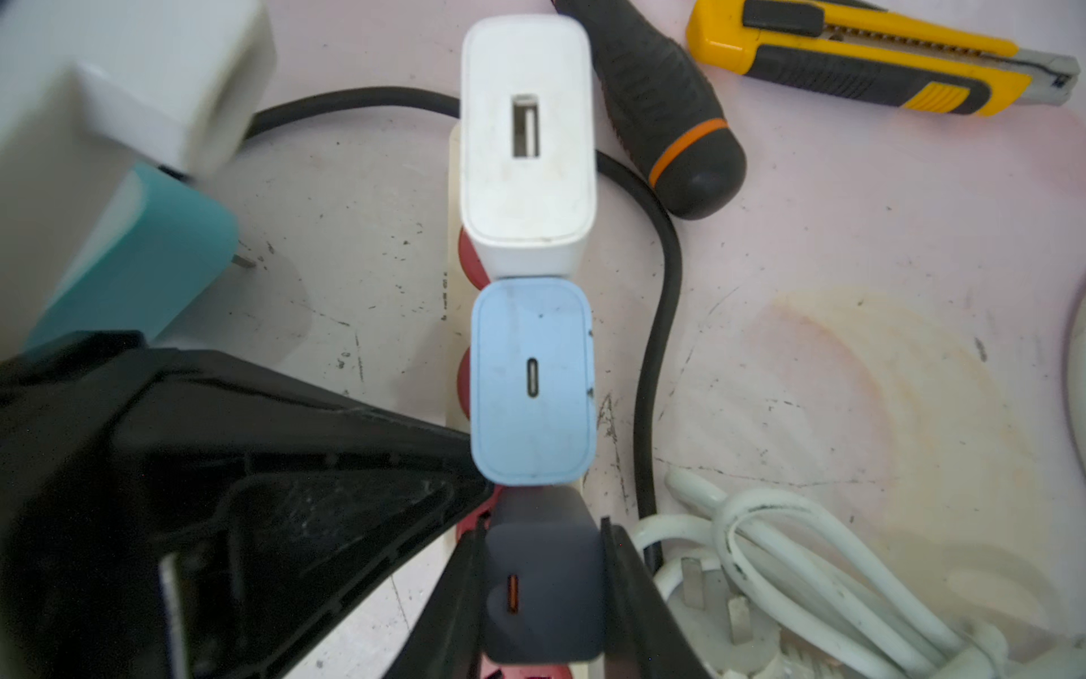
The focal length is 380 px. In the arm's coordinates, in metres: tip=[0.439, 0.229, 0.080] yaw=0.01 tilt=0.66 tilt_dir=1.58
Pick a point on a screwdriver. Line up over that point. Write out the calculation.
Screwdriver: pixel (659, 112)
Where the gripper would land: (540, 549)
Gap right in the image ≈ 0.043 m
Gap up in the image ≈ 0.134 m
Image right, in the arm's axes = (cos(yaw), sin(yaw)) = (cos(0.01), sin(0.01)) = (1.000, 0.010)
Image up, in the arm's axes = (-sin(yaw), cos(yaw)) = (-0.010, 1.000)
Move = gap right × image right + gap up × image up = 0.043 × (1.000, 0.010) + 0.134 × (-0.010, 1.000) = (0.042, 0.134) m
Goal = tip + move = (0.439, 0.229) + (0.042, 0.134) = (0.481, 0.363) m
Length of the move = √(0.042² + 0.134²) = 0.140 m
Lined up already (within 0.02 m)? 0.140 ≥ 0.02, so no
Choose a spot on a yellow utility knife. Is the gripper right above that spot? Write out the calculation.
Yellow utility knife: pixel (869, 58)
Where the gripper would land: (540, 549)
Gap right in the image ≈ 0.134 m
Gap up in the image ≈ 0.166 m
Image right, in the arm's axes = (cos(yaw), sin(yaw)) = (cos(0.01), sin(0.01)) = (1.000, 0.010)
Image up, in the arm's axes = (-sin(yaw), cos(yaw)) = (-0.010, 1.000)
Move = gap right × image right + gap up × image up = 0.134 × (1.000, 0.010) + 0.166 × (-0.010, 1.000) = (0.132, 0.167) m
Goal = tip + move = (0.439, 0.229) + (0.132, 0.167) = (0.571, 0.396) m
Length of the move = √(0.132² + 0.167²) = 0.213 m
Lined up (within 0.02 m)? 0.213 ≥ 0.02, so no
